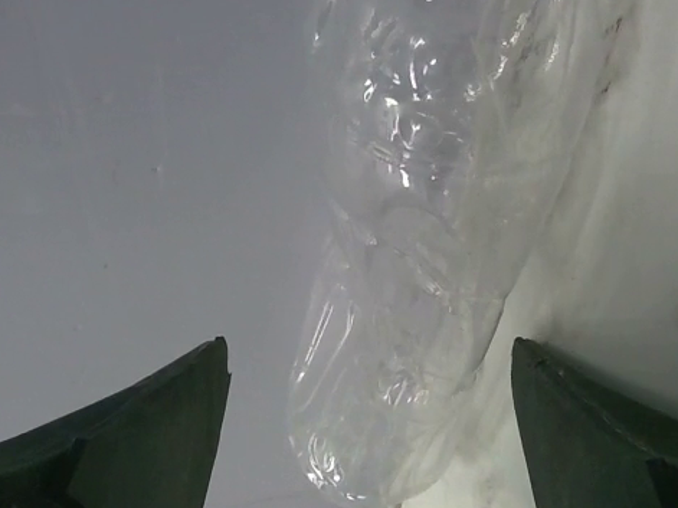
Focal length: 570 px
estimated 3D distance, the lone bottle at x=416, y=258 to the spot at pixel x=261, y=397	4.5 inches
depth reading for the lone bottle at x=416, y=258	6.3 inches
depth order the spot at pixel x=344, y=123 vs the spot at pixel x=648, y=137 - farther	the spot at pixel x=344, y=123
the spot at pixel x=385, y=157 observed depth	6.2 inches
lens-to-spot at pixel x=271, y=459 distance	10.8 inches
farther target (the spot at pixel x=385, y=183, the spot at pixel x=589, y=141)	the spot at pixel x=385, y=183
